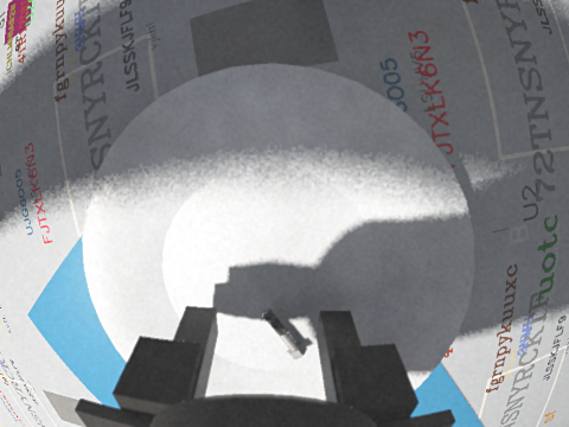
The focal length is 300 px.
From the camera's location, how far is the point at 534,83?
0.11 metres

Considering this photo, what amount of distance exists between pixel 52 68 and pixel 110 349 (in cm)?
17.4

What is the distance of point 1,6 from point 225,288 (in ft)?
0.89

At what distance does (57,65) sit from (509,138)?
0.24 metres

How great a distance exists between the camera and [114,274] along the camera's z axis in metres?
0.13

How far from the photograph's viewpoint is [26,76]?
5.06 inches

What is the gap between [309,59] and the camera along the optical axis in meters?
0.12

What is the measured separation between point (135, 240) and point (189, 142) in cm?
5.2

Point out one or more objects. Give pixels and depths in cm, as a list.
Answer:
- bolt (287,337): 12.9 cm
- plate (279,225): 12.6 cm

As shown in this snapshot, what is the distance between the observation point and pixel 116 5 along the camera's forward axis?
0.12 metres

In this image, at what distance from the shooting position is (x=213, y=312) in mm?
118

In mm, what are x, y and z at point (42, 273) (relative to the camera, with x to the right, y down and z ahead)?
(-158, 39, 152)

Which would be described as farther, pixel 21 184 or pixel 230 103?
pixel 21 184

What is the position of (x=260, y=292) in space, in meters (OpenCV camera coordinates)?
(-0.011, 0.035, 0.132)

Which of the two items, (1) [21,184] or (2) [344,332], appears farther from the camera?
(1) [21,184]

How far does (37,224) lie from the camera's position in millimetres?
145

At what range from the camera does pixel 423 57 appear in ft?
0.37
